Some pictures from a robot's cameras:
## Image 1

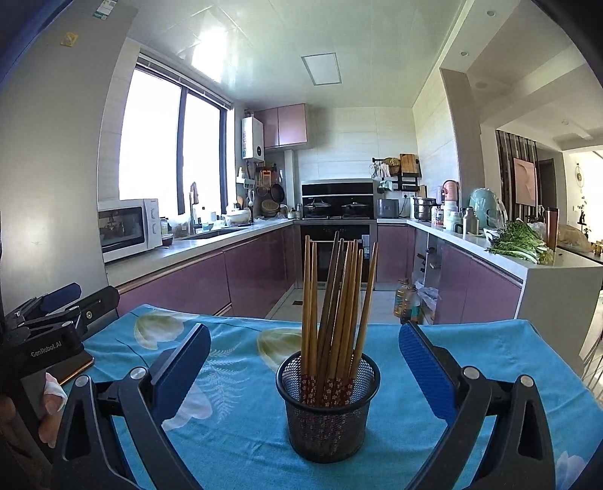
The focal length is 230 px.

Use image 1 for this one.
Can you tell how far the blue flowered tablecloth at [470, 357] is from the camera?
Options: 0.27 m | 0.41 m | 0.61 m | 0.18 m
0.27 m
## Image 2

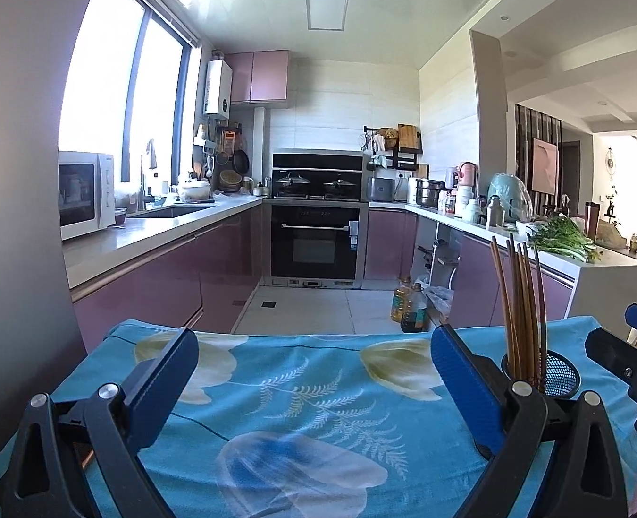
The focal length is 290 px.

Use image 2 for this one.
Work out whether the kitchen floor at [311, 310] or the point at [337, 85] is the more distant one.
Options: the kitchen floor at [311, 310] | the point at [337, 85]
the point at [337, 85]
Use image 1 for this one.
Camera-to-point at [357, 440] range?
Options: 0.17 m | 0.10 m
0.17 m
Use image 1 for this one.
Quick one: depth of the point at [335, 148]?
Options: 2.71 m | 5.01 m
2.71 m
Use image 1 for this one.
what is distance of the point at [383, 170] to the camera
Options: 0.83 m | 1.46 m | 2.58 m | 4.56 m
2.58 m
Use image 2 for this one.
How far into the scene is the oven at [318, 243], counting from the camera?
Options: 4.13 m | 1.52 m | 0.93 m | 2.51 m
2.51 m
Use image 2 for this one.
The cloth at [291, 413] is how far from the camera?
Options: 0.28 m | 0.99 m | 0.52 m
0.28 m
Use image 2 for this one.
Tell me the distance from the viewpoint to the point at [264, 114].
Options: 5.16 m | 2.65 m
2.65 m
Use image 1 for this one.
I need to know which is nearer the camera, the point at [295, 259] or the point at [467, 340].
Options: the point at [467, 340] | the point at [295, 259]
the point at [467, 340]
